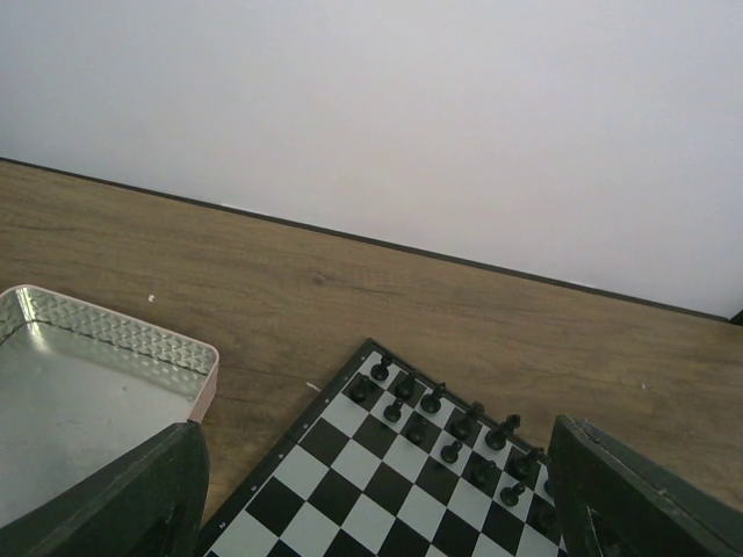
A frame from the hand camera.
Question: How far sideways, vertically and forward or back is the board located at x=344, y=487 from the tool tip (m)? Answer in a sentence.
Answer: In the end effector's own frame, reaching the board located at x=344, y=487 takes a move of 0.026 m left, 0.221 m down and 0.180 m forward.

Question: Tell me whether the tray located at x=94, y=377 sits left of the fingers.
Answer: Yes.

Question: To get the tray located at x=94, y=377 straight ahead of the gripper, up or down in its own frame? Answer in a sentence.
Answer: For pointing at the tray located at x=94, y=377, the required vertical shift in the end effector's frame is down.

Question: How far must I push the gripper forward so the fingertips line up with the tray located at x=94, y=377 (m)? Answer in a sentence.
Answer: Ignoring sideways offset, the tray located at x=94, y=377 is ahead of the fingertips along the approach axis by 0.228 m.

